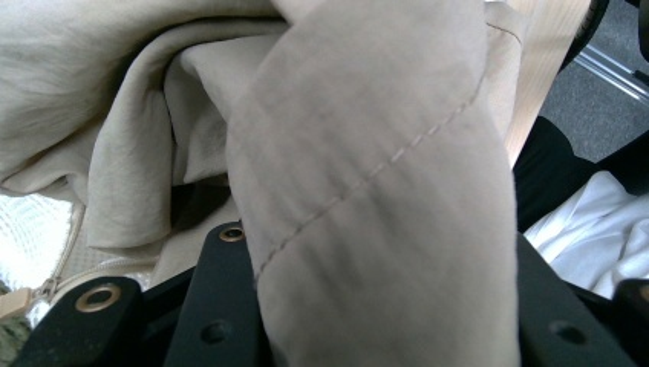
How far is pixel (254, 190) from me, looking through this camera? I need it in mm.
67 millimeters

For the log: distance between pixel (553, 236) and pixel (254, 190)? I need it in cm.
31.1 centimeters

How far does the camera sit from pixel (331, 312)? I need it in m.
0.058 meters

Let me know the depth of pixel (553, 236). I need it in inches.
11.3 inches

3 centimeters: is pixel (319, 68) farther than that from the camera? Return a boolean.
true

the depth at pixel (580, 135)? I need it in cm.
105.9 centimeters

